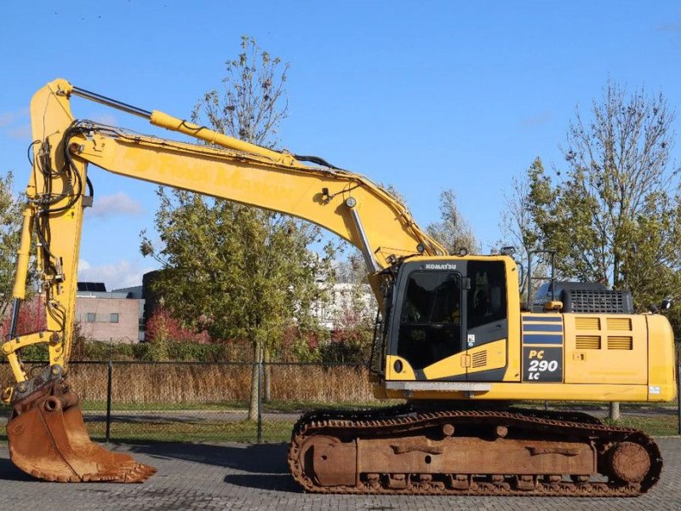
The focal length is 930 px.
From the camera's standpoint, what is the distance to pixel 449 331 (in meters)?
12.3

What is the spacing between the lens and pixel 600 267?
23188 millimetres

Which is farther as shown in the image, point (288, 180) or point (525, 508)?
point (288, 180)

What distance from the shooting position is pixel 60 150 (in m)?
13.4

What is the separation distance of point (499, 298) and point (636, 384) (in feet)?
6.94

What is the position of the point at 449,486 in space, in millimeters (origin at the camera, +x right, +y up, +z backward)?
(1451, -3065, -12367)

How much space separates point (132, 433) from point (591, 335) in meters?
11.0

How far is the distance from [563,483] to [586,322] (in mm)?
2168

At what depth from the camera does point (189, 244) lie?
69.2ft

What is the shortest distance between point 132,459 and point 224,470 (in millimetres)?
1536

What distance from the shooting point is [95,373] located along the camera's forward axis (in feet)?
84.2

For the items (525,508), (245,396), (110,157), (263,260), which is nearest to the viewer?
(525,508)

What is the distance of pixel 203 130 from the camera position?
44.2ft

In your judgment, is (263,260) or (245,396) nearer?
(263,260)

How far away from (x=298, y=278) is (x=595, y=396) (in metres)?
10.4

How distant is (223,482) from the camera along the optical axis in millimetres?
13250

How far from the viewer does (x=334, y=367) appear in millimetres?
26250

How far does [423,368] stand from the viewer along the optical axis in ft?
40.2

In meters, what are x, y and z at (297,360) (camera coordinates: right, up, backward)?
(-1.26, -3.07, -27.25)

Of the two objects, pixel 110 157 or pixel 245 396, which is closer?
pixel 110 157

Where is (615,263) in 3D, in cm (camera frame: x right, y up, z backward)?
(677, -20, -2302)

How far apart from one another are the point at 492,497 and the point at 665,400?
2.70 meters

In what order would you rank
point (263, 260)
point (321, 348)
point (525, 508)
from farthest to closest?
point (321, 348)
point (263, 260)
point (525, 508)
